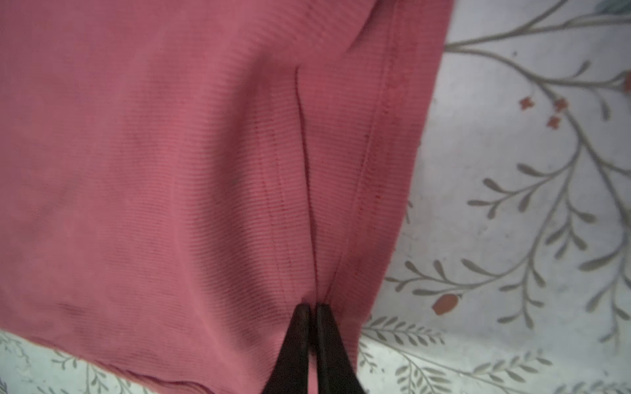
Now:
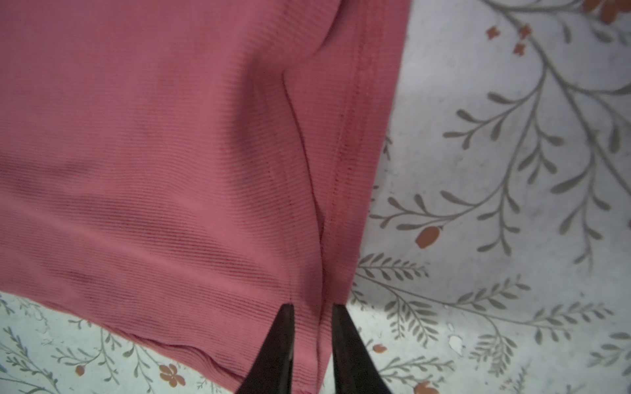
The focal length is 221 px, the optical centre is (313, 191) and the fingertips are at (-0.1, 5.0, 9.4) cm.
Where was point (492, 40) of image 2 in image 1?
[525, 111]
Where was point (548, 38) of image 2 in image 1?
[584, 114]
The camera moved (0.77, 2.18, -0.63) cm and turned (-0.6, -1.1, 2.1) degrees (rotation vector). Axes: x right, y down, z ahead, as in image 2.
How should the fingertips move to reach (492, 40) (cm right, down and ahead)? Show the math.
In image 1: (525, 111)
Lens distortion: small
With the camera's turn undone = (525, 111) rotated by (0.6, 1.1, -2.1) degrees = (531, 99)
Disparity in y = 99 - 40 = 59 px
Pixels from centre = 99 - 191 = -92 px
Depth = (focal length · move down - pixels from centre · move ahead) / disparity = (221 · 2.18 - (-92) · (-0.63)) / 59 = (481.78 - 57.96) / 59 = 423.82 / 59 = 7.2 cm
Right of the camera ≈ 5.8 cm
Down from the camera ≈ -4.6 cm
From the fingertips = (right, down, depth) - fingertips = (5.8, -4.6, 7.2) - (-0.1, 5.0, 9.4) = (5.9, -9.6, -2.2) cm
Is that point where the fingertips would close? no
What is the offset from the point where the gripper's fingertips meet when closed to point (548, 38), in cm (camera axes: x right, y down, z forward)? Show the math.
In image 1: (584, 114)
Lens distortion: small
With the camera's turn undone = (584, 114) rotated by (0.6, 1.1, -2.1) degrees = (593, 99)
Disparity in y = 99 - 38 = 61 px
Pixels from centre = 99 - 191 = -92 px
Depth = (focal length · move down - pixels from centre · move ahead) / disparity = (221 · 2.18 - (-92) · (-0.63)) / 61 = (481.78 - 57.96) / 61 = 423.82 / 61 = 6.9 cm
Right of the camera ≈ 7.3 cm
Down from the camera ≈ -4.5 cm
From the fingertips = (right, down, depth) - fingertips = (7.3, -4.5, 6.9) - (-0.1, 5.0, 9.4) = (7.4, -9.5, -2.5) cm
Is that point where the fingertips would close? no
